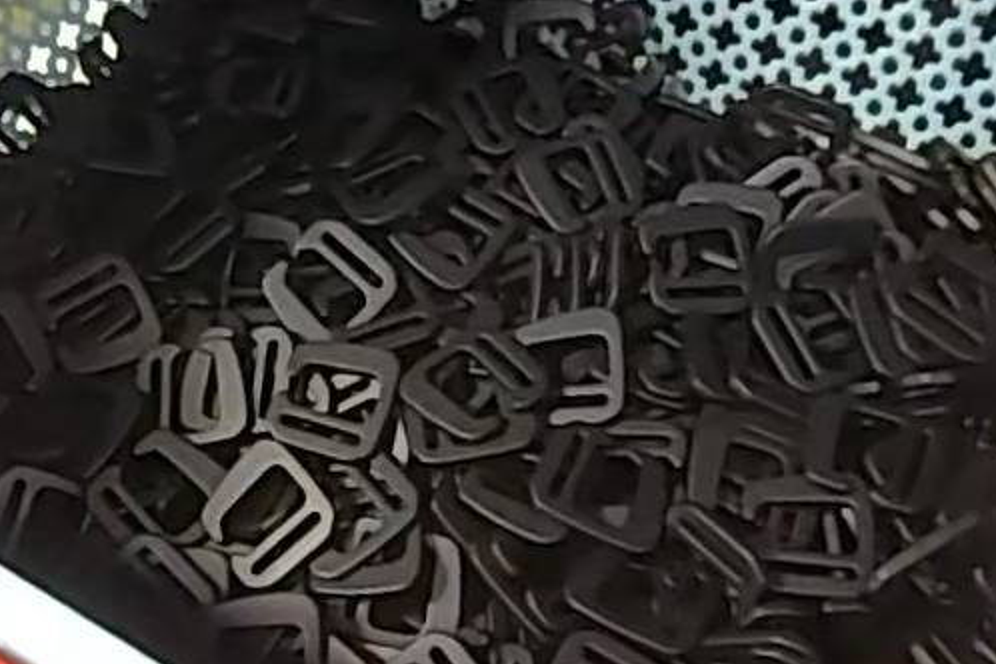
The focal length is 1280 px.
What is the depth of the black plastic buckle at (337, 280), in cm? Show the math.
Endpoints: (284, 246), (378, 320)
Physical size ≈ 3.2 cm
Size in pixels = √((378 − 284)² + (320 − 246)²) = 120 px
Distance from the camera = focal length × physical size ÷ size in pixels = 1280 × 3.2 ÷ 120 = 34.1 cm
